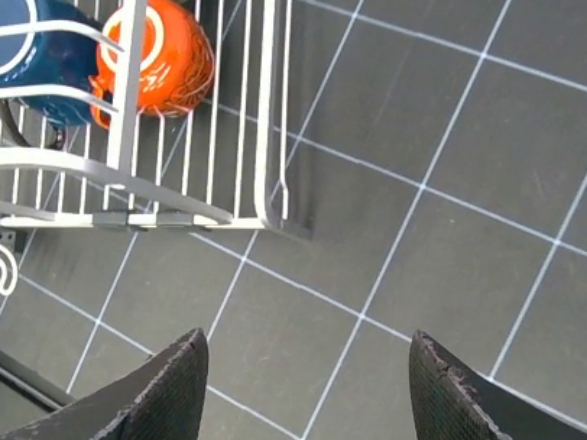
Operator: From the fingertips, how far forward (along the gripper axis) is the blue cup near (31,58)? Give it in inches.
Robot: It's 11.0 inches.
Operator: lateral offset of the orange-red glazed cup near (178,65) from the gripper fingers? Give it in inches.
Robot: Roughly 3.8 inches to the left for the orange-red glazed cup near (178,65).
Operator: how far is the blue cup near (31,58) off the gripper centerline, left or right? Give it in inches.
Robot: Estimate: 7.8 inches to the left.
